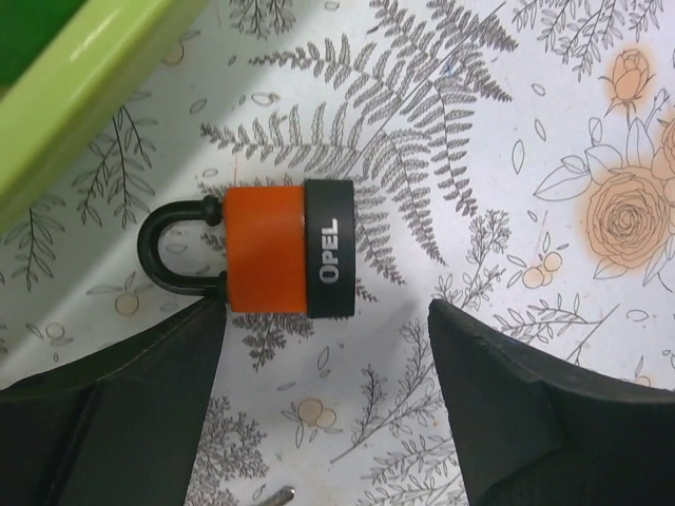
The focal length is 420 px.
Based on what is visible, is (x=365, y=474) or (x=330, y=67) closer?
(x=330, y=67)

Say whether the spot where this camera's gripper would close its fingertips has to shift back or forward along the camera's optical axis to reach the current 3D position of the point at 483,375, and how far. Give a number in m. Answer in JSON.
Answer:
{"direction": "back", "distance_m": 0.053}

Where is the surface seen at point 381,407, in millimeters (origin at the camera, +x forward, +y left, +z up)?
(167, -21, -61)

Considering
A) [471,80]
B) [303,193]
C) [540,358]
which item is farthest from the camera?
[471,80]

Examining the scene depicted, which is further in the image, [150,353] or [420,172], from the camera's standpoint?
[420,172]

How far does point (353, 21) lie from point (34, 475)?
0.495ft

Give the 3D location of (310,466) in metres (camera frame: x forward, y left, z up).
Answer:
(0.166, 0.008, -0.085)

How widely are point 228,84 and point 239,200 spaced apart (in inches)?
1.73

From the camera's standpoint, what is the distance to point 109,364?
3.33 inches

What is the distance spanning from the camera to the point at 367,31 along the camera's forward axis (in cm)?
14.5

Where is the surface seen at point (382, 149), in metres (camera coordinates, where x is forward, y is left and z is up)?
(0.152, -0.019, 0.040)

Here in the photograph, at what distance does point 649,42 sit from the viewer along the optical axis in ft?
0.527

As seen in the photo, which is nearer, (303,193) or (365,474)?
(303,193)

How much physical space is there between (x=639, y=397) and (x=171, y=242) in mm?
135

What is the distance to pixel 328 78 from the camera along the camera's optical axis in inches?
5.72

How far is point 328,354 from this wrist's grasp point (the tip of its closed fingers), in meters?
0.023

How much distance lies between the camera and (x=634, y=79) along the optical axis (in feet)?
0.532

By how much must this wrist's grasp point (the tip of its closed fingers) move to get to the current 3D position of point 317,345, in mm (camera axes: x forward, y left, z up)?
(10, 3, -16)

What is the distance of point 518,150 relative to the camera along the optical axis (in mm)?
160

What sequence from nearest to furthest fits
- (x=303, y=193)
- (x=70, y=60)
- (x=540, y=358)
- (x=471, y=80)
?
1. (x=70, y=60)
2. (x=540, y=358)
3. (x=303, y=193)
4. (x=471, y=80)

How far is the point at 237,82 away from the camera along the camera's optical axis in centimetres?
14.1

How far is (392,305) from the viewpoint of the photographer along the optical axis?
0.529ft

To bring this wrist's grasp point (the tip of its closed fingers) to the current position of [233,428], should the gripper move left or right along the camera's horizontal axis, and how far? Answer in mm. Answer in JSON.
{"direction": "left", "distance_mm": 36}

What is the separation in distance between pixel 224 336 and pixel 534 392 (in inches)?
4.27

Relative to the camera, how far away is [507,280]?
0.548 ft

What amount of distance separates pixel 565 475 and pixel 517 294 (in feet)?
0.366
